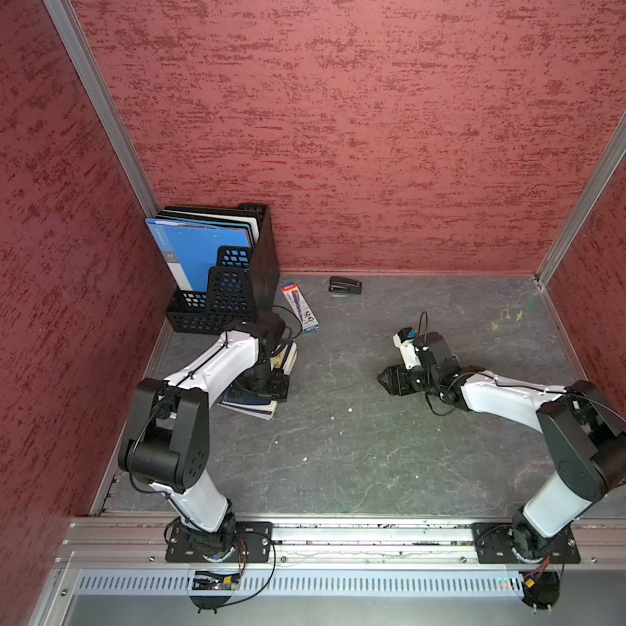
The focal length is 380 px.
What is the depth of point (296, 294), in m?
1.160
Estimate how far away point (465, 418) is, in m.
0.928
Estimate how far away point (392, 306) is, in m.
1.151
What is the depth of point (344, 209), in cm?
106.7
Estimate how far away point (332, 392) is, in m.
0.971
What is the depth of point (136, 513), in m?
0.802
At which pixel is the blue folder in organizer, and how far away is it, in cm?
(190, 250), 94.0 cm
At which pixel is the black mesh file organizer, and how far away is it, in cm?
(245, 279), 87.5 cm
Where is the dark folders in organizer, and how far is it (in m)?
(199, 215), 0.934 m
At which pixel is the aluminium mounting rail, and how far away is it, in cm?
(334, 544), 76.8 cm
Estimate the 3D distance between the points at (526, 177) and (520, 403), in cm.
69.6
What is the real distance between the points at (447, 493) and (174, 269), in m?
0.866
